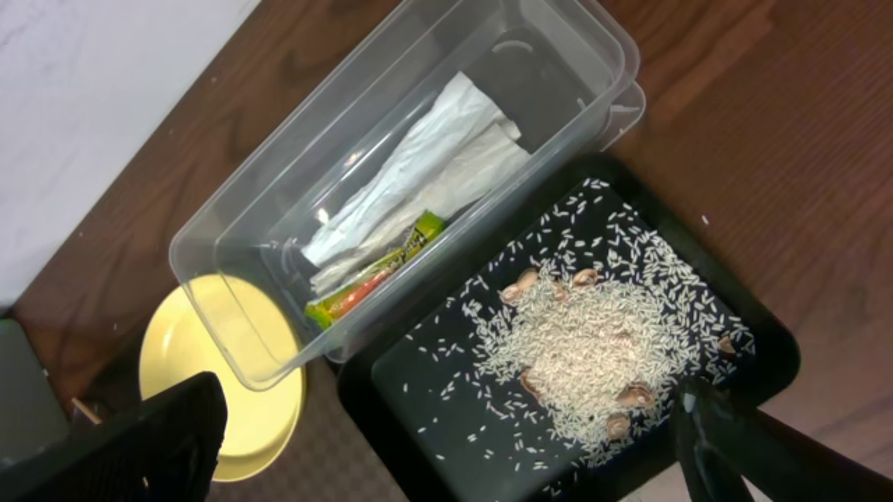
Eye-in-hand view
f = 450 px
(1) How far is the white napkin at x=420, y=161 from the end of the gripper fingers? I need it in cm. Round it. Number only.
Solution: 29
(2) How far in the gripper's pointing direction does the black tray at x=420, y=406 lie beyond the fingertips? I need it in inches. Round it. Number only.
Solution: 8
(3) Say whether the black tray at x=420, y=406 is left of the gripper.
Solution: Yep.
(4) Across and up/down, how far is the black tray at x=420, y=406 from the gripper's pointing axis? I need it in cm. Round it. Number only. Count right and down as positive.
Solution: (-2, 20)
